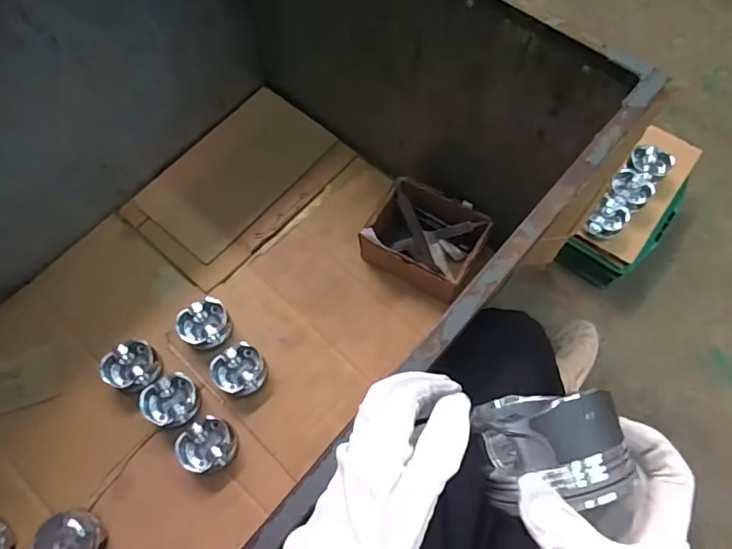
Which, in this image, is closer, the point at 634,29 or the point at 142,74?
the point at 142,74

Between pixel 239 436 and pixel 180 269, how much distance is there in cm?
33.2

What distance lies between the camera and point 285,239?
963 millimetres

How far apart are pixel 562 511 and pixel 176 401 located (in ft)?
2.39

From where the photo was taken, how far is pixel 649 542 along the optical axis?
0.25m

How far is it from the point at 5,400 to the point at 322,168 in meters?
0.71

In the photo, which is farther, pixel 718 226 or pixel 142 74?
pixel 718 226

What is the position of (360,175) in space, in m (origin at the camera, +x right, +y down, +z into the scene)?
(-0.012, -0.205, 1.023)

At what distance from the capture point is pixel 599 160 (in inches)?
18.58

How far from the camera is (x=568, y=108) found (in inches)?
23.40

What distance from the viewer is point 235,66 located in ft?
3.36

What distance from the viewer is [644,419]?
3.366 feet

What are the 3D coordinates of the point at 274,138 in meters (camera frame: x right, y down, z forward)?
(-0.191, -0.282, 1.025)

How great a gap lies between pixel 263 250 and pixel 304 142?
25.3 cm

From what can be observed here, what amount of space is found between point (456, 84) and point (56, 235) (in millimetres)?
764

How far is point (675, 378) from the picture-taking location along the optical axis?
103.0cm

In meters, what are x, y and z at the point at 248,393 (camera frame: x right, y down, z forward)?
(-0.198, 0.200, 0.829)

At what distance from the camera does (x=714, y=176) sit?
1200 mm

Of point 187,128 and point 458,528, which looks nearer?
point 458,528

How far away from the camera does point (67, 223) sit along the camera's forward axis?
0.92m

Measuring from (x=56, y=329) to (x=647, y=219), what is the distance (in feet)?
3.87

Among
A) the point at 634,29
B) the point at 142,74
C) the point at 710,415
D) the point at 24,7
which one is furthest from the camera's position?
the point at 634,29

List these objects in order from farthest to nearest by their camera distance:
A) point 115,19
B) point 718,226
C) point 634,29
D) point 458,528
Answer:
point 634,29
point 718,226
point 115,19
point 458,528
